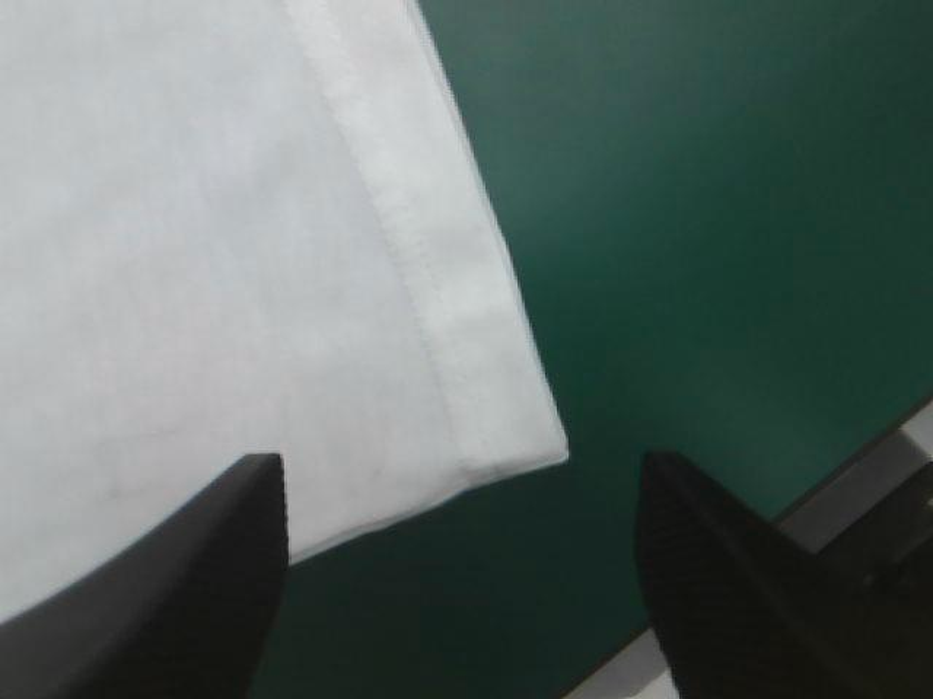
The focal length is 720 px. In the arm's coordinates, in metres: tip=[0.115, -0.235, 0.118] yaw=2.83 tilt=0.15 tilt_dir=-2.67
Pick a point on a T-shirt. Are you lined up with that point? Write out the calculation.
T-shirt: at (219, 262)
Going straight down, the gripper lands at: (443, 395)
Error right in the image ≈ -0.047 m
Error up in the image ≈ 0.034 m
Image right, in the arm's axes = (cos(yaw), sin(yaw)) = (cos(2.83), sin(2.83)) = (-0.952, 0.307)
Image up, in the arm's axes = (-sin(yaw), cos(yaw)) = (-0.307, -0.952)
Move = error right × image right + error up × image up = -0.047 × (-0.952, 0.307) + 0.034 × (-0.307, -0.952) = (0.034, -0.047) m
New position = tip + move = (0.115, -0.235) + (0.034, -0.047) = (0.149, -0.282) m
Length of the move = √(0.034² + (-0.047)²) = 0.058 m
Lined up (within 0.02 m)? 0.058 ≥ 0.02, so no
